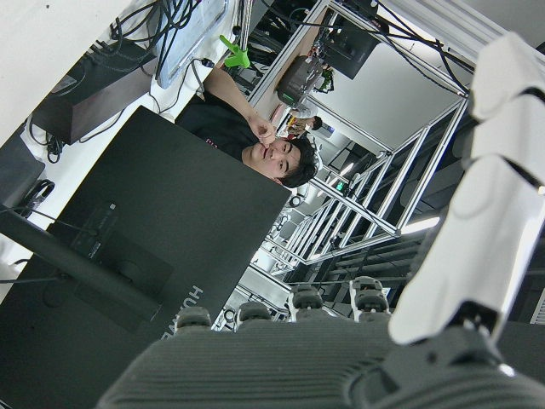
So is point 283,350 further from the camera than 64 mm, would you say?
Answer:
Yes
How far does point 238,50 lie from the point of view of this shot? A rough figure will do.
Answer:
About 1146 mm
How far apart, point to point, are point 238,50 and point 283,350? A rough figure will do.
Answer:
About 1156 mm
From the camera's point of view, is point 56,261 or point 491,293 farther away?
Answer:
Point 56,261
When you look at this photo, can you tell me which of the two, point 407,359 or point 34,383, is positioned farther away from the camera that took it?
Answer:
Point 34,383
Camera-to-point 193,273 range? A rough figure will do.
Answer:
About 633 mm
